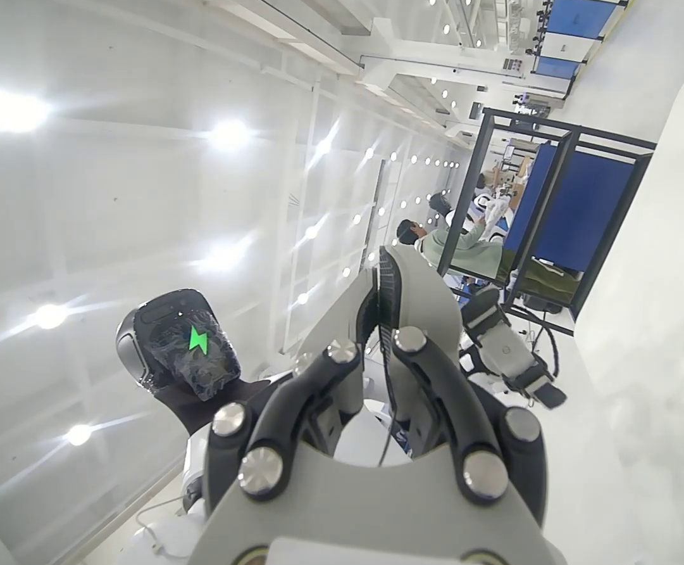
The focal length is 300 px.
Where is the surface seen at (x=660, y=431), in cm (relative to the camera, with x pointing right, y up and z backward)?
(38.7, -18.3, -32.0)

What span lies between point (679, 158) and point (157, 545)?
97.8cm

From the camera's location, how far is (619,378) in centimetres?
44.2

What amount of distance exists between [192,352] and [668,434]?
2.355ft

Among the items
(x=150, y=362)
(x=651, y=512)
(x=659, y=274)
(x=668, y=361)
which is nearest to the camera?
(x=651, y=512)

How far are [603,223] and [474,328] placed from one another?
168.8cm

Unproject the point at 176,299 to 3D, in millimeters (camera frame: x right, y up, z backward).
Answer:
(-326, -33, -629)

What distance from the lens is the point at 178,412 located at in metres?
0.61

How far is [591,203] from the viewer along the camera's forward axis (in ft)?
4.71

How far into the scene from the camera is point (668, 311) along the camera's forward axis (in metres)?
0.37

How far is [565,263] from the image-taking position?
5.132ft

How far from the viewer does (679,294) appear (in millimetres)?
356

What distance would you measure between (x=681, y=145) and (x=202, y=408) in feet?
3.25

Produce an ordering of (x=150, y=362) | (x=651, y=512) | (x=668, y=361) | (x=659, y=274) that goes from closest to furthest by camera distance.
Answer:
1. (x=651, y=512)
2. (x=668, y=361)
3. (x=659, y=274)
4. (x=150, y=362)

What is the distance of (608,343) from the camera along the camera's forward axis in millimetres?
507

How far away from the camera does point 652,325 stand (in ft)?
1.30

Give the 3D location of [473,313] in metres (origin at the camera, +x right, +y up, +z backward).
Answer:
(0.154, -0.035, -0.332)

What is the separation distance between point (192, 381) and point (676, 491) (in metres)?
0.69

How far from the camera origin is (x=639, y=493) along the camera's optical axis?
0.32m

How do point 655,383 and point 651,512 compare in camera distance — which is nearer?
point 651,512

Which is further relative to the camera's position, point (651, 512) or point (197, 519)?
point (197, 519)

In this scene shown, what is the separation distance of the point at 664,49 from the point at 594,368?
3523 mm

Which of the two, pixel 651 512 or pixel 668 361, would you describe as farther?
pixel 668 361
